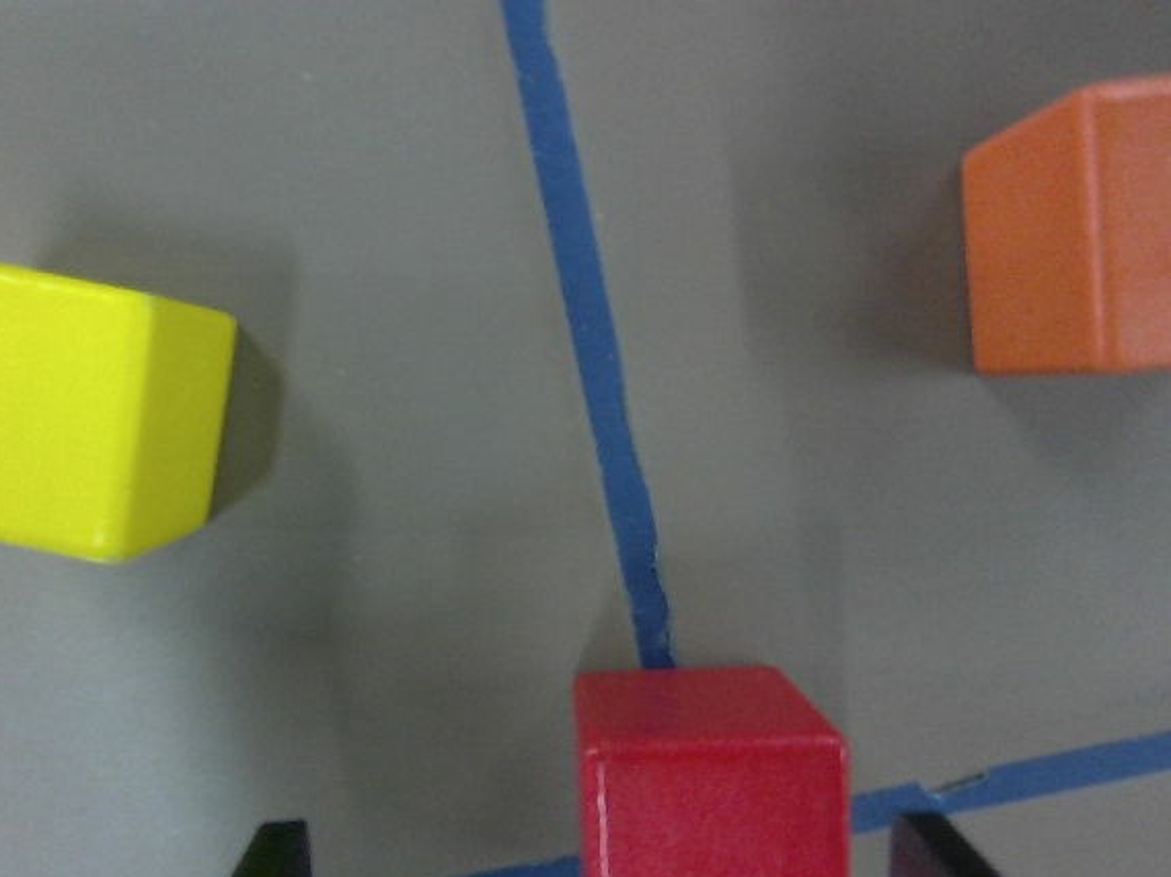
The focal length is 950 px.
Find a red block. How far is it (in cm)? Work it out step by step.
Pixel: (715, 832)
Edges: (584, 828), (847, 819)
Apparent size = sqrt((847 - 584)^2 + (828 - 819)^2) = 263 px
True size ≈ 4.9 cm
Distance = focal length * true size / apparent size = 950 * 4.9 / 263 = 17.7 cm
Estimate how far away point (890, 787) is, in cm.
22.6
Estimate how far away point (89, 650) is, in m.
0.225
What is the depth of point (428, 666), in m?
0.224
